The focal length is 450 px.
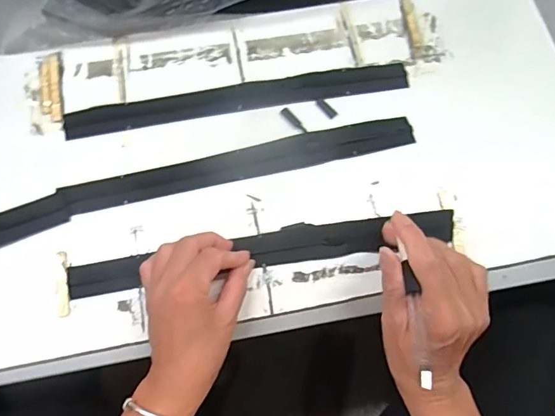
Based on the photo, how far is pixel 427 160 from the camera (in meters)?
0.457

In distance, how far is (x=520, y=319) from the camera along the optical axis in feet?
1.691

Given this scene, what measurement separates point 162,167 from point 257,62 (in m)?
0.153

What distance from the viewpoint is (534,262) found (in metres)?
0.438

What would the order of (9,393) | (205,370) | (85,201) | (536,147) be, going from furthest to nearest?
1. (9,393)
2. (536,147)
3. (85,201)
4. (205,370)

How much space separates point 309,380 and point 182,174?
777mm

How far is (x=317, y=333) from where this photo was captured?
1059 millimetres

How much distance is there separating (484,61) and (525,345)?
1.026 ft

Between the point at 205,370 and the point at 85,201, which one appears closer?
the point at 205,370

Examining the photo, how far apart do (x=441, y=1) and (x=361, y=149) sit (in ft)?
0.676

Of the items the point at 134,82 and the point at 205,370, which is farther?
the point at 134,82

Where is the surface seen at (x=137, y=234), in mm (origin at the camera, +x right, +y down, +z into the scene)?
(-132, 25, 415)

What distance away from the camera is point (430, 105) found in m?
0.473

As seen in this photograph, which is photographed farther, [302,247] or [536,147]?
[536,147]

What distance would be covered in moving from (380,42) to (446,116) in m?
0.108

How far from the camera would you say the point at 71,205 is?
41.6 centimetres

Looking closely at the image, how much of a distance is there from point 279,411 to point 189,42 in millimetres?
871

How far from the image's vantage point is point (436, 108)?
0.473 metres

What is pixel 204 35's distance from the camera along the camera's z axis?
0.480m

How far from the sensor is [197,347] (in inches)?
13.35

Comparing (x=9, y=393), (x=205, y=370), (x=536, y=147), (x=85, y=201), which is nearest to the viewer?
(x=205, y=370)

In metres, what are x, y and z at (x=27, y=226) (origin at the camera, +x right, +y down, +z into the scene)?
(-0.233, 0.017, 0.403)

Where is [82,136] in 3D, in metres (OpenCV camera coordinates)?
(-0.196, -0.072, 0.437)
